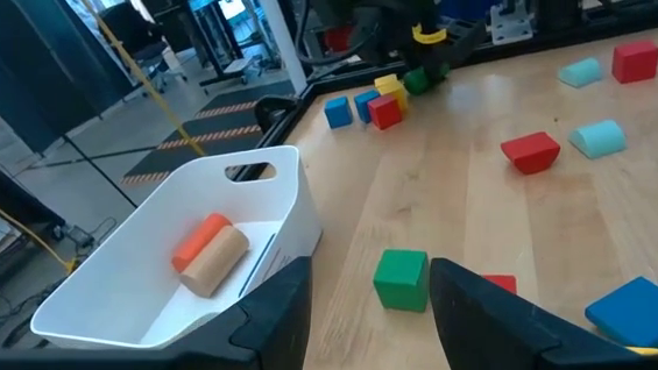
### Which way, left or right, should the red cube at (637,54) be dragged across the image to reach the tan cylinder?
Left.

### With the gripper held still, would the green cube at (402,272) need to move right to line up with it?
No.

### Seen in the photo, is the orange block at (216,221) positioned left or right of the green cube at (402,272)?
Left.

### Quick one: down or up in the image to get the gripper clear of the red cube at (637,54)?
Down.

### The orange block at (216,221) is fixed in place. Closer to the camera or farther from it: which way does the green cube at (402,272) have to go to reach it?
Farther.

